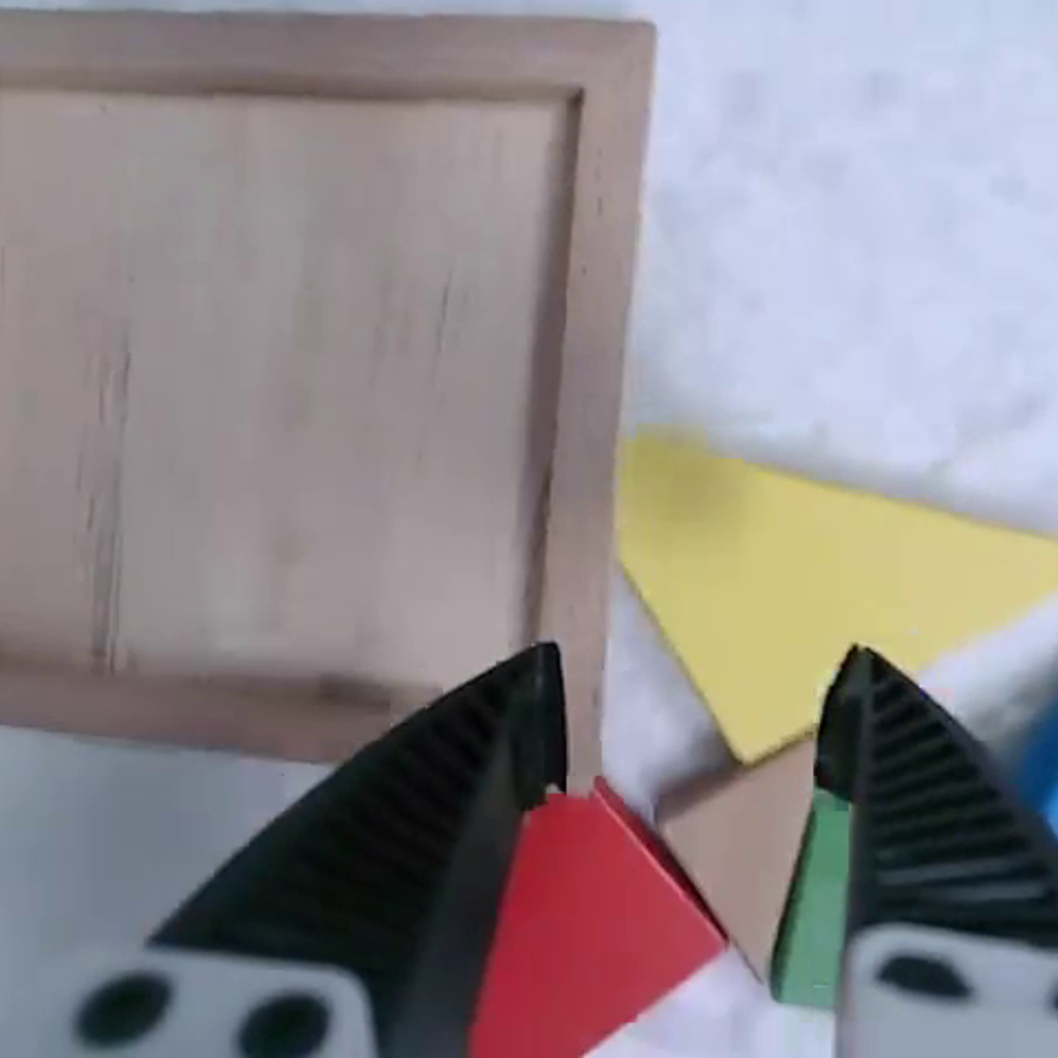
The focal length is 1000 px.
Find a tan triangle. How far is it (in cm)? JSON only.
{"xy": [746, 838], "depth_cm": 17.2}
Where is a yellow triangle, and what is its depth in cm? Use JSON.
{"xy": [823, 583], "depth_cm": 16.8}
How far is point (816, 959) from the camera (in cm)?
17.1
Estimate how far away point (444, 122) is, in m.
0.167
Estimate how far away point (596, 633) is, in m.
0.172
